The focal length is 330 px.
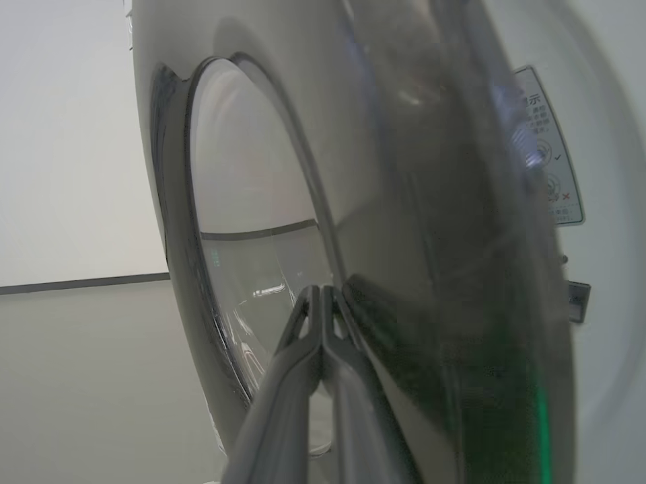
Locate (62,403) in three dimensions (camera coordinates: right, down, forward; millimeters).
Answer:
(-625, 391, 750)

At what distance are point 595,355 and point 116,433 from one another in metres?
0.827

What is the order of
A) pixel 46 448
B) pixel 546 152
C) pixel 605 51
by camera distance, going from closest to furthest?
1. pixel 605 51
2. pixel 546 152
3. pixel 46 448

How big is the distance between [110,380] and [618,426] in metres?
1.007

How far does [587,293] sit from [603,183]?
1.94 inches

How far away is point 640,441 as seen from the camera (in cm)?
13.5

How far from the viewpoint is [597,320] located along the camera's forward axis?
0.147m

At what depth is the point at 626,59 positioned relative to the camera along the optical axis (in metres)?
0.111

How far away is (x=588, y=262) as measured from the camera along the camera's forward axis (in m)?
0.144

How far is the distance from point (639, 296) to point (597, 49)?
0.316 ft

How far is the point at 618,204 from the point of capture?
13.0 cm

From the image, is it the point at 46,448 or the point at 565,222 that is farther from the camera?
the point at 46,448

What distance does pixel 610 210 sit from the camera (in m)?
0.133

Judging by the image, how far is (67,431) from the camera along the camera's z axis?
26.32 inches

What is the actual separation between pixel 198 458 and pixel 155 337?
485mm

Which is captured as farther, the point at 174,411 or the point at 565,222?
the point at 174,411

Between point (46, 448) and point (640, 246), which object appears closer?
point (640, 246)

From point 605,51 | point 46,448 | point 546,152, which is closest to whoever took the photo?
point 605,51

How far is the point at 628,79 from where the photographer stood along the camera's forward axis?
4.43 inches

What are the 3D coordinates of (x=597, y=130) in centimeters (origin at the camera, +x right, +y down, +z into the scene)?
(10.7, -4.4, 12.8)

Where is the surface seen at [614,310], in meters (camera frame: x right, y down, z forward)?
(0.124, 0.029, 0.140)

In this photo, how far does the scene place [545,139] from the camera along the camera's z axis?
143mm

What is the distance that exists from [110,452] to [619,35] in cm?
86.9
